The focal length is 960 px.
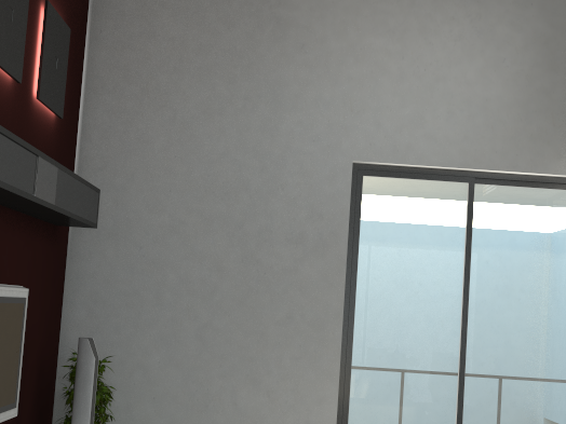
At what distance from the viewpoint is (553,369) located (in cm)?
776

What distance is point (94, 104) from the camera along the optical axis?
25.8 ft

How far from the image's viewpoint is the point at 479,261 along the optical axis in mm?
7848

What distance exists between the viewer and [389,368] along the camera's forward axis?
25.4 feet

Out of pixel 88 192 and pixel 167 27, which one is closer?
pixel 88 192

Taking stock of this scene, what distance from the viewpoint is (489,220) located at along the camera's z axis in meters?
7.89

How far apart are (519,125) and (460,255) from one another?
3.83 ft

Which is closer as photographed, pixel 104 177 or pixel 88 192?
pixel 88 192

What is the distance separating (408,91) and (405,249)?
1.30 m

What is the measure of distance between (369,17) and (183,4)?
1.55 metres

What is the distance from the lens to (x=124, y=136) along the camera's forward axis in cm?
784

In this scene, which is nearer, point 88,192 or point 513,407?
point 88,192

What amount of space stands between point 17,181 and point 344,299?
3.27m

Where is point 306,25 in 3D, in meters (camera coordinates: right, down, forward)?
(0.19, -1.54, 7.93)

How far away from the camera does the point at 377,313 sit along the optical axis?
779 centimetres

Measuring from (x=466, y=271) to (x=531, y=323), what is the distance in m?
0.69

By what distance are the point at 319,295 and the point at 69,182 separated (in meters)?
2.32

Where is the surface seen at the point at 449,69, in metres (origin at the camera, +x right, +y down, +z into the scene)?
(1.38, -1.17, 7.89)

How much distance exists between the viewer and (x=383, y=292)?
7803mm

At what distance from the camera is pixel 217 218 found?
25.5 feet

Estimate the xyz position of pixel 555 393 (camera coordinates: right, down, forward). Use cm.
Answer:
(222, 148, 774)
